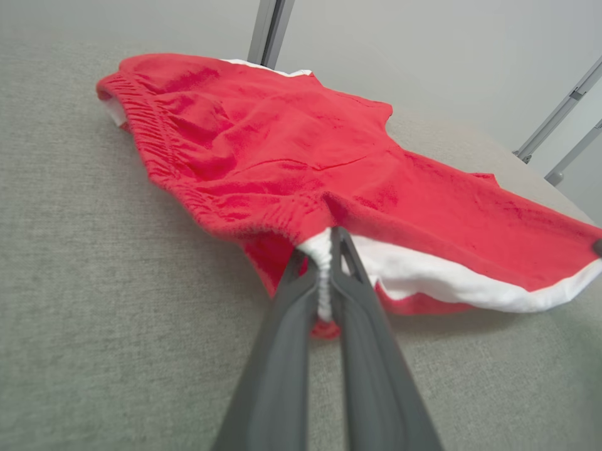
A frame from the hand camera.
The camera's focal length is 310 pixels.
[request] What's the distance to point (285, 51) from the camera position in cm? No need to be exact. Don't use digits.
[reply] Sixty-six centimetres
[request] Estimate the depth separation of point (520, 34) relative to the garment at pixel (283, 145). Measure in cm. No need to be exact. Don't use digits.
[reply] Fifty-four centimetres
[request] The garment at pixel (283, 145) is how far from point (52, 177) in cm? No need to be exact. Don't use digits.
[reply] Thirteen centimetres
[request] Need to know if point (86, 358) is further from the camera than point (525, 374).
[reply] No
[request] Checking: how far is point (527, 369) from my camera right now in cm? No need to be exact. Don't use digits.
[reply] Nineteen centimetres
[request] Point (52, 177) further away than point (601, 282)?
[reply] No
